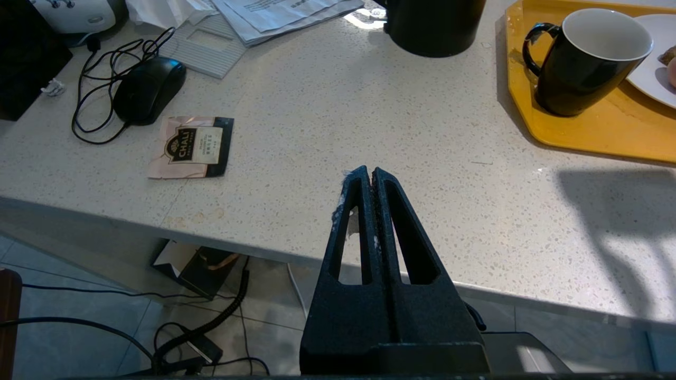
<question>With the camera turning leftward, would whatever is at the centre of the current view leave the shot earlier or later than the black mouse?</question>
<answer>Earlier.</answer>
<question>If the handle and the black mouse were swept leftward together in the camera's view, which of the handle or the black mouse would be at the back, liable to be bumped from behind?</question>
<answer>The handle.</answer>
